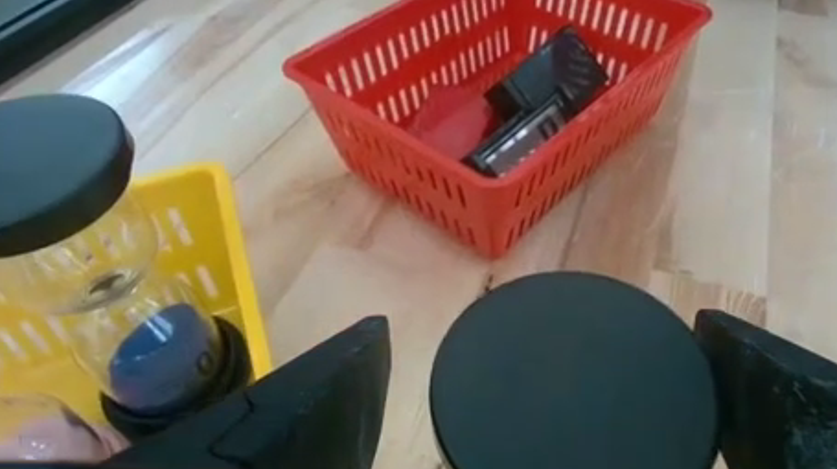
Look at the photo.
<question>Taking x to grow rightward, would the offset dx = x_centre - x_object for the black lid located at (17,173) be negative or positive?</question>
<answer>positive</answer>
<question>To slide the black lid located at (17,173) away from the centre of the photo, which side of it should I push, left or right?</question>
<answer>right</answer>
